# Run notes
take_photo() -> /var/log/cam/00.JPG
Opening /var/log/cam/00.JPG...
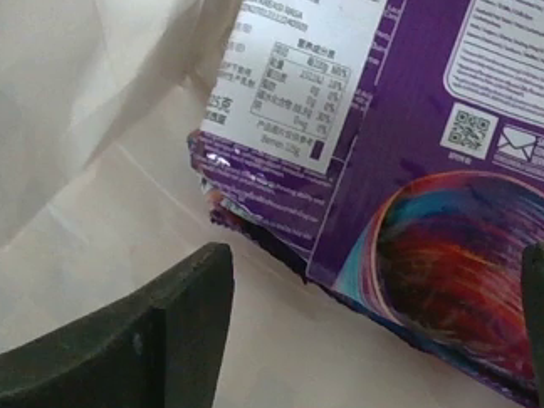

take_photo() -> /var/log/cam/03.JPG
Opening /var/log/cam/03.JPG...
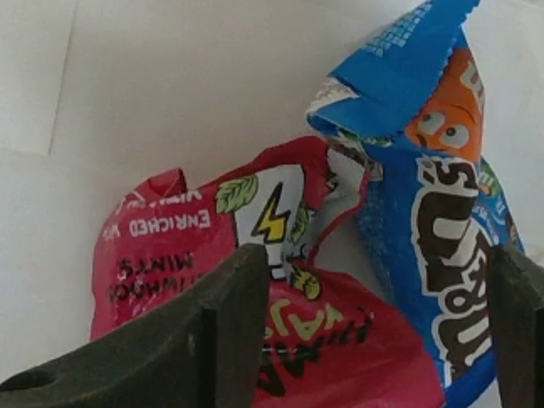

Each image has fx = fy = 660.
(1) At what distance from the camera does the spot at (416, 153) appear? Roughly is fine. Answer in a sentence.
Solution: Relative to the camera, the spot at (416, 153) sits at a depth of 7 inches.
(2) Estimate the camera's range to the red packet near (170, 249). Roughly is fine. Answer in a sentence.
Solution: The estimated depth of the red packet near (170, 249) from the camera is 7 inches.
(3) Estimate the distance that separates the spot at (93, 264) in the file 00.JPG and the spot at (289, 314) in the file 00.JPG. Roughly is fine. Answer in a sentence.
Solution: The distance separating the spot at (93, 264) in the file 00.JPG and the spot at (289, 314) in the file 00.JPG is roughly 3 inches.
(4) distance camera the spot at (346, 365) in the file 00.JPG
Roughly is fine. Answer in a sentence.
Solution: The depth of the spot at (346, 365) in the file 00.JPG is 8 inches.
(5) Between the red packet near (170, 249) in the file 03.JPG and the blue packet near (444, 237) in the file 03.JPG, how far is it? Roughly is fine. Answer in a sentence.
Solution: The distance separating the blue packet near (444, 237) in the file 03.JPG and the red packet near (170, 249) in the file 03.JPG is roughly 3 inches.
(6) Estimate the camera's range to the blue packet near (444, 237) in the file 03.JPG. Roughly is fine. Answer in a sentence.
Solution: From the lens, the blue packet near (444, 237) in the file 03.JPG is about 7 inches away.
